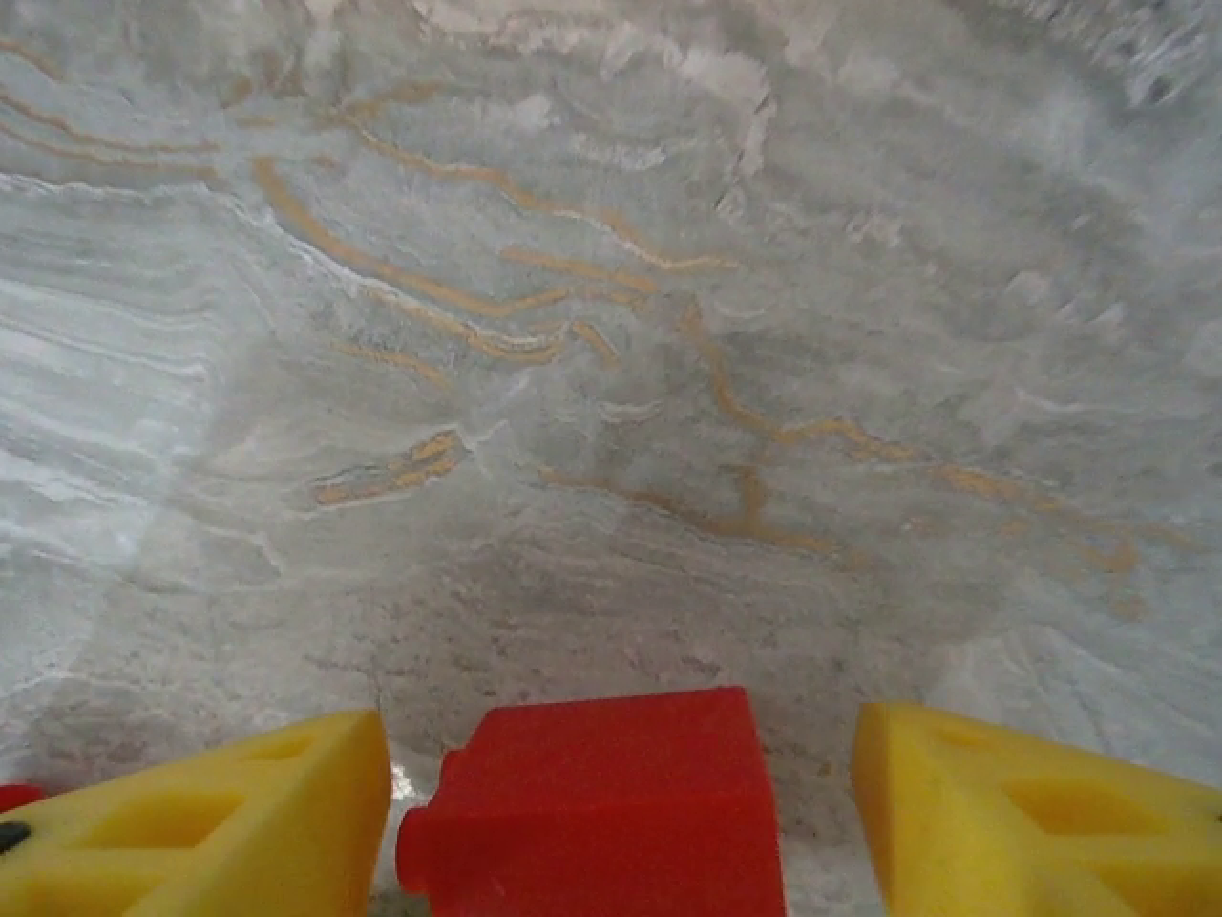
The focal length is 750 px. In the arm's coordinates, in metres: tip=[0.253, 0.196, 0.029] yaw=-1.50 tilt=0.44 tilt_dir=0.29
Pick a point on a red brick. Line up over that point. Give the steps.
Red brick: pixel (594, 824)
Where the gripper would land: (622, 741)
Gap right in the image: about -0.001 m
Gap up in the image: about -0.001 m
Image right, in the arm's axes = (cos(yaw), sin(yaw)) = (cos(-1.50), sin(-1.50)) = (0.071, -0.997)
Image up, in the arm's axes = (-sin(yaw), cos(yaw)) = (0.997, 0.071)
Move = gap right * image right + gap up * image up = -0.001 * (0.071, -0.997) + (-0.001) * (0.997, 0.071) = (-0.001, 0.001) m
New position = tip + move = (0.253, 0.196) + (-0.001, 0.001) = (0.252, 0.197) m
Length of the move = sqrt((-0.001)^2 + 0.001^2) = 0.001 m
Lined up to begin with (within 0.02 m)? 0.001 < 0.02, so yes
